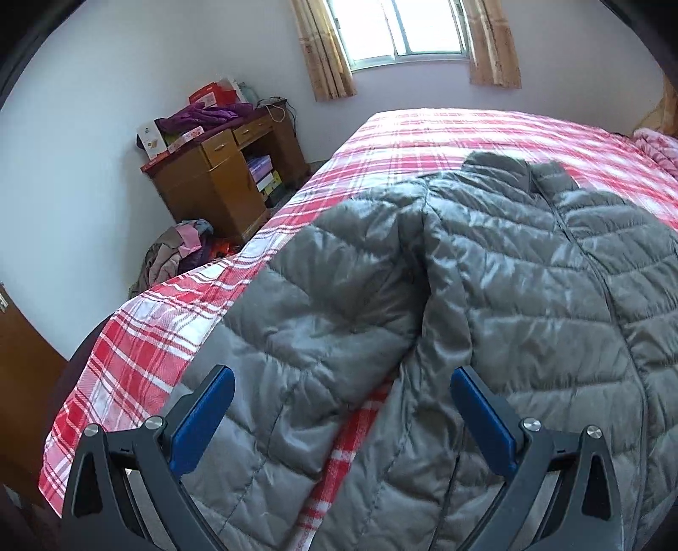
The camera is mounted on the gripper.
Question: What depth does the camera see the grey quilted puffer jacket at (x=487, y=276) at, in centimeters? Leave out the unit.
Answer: 17.5

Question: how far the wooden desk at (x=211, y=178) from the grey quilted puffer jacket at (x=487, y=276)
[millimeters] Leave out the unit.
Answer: 1490

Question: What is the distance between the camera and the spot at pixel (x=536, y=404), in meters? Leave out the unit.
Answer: 0.119

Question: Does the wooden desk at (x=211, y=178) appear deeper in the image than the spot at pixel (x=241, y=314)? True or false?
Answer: True

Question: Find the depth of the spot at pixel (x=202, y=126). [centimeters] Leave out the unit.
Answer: 114.3

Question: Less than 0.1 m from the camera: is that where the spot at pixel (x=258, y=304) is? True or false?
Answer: False

